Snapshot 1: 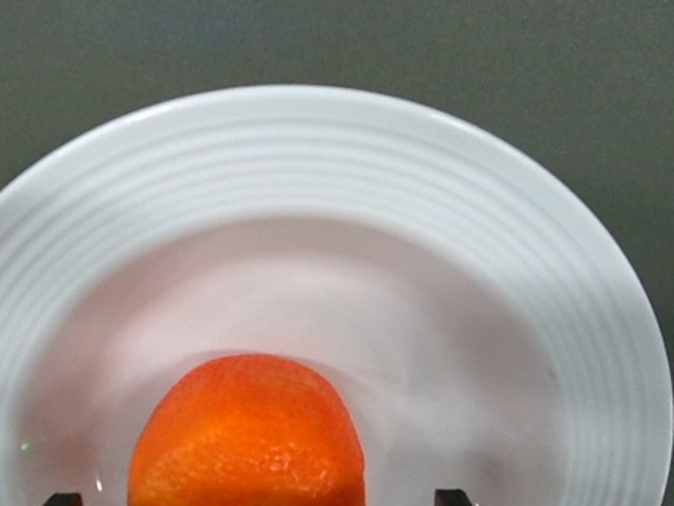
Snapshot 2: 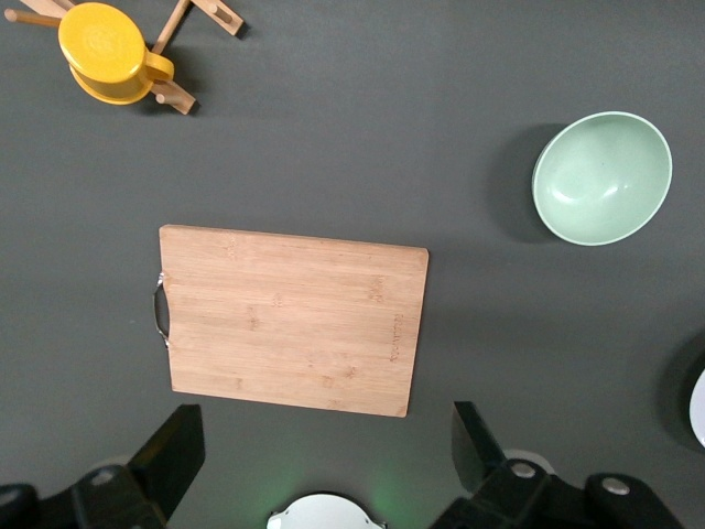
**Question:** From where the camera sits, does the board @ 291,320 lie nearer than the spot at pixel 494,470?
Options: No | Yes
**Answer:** No

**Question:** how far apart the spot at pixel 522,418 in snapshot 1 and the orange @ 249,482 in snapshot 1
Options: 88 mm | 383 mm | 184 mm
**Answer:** 88 mm

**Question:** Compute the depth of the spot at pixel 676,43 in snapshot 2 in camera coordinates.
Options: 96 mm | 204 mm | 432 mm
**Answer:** 432 mm

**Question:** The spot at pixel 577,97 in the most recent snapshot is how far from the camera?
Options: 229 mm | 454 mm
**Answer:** 454 mm

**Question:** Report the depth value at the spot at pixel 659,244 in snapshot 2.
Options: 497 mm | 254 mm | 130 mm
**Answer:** 497 mm

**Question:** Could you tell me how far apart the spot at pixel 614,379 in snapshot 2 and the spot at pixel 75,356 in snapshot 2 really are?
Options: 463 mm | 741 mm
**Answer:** 741 mm

